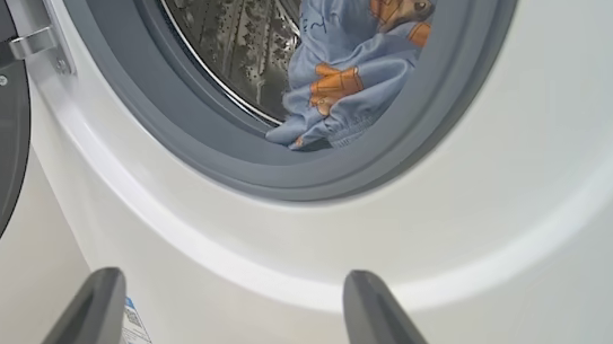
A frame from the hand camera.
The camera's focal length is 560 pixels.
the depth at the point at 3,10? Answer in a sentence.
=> Looking through the camera, the point at 3,10 is about 16.9 inches away.
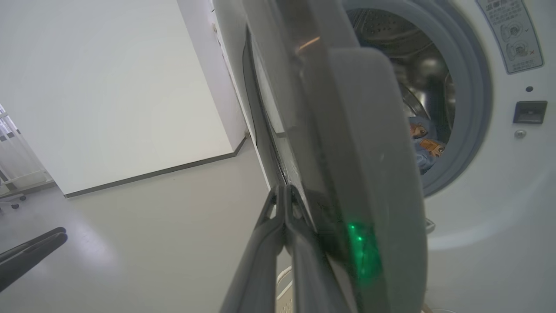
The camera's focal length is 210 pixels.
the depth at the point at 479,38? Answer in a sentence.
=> Looking through the camera, the point at 479,38 is about 7.8 inches away.
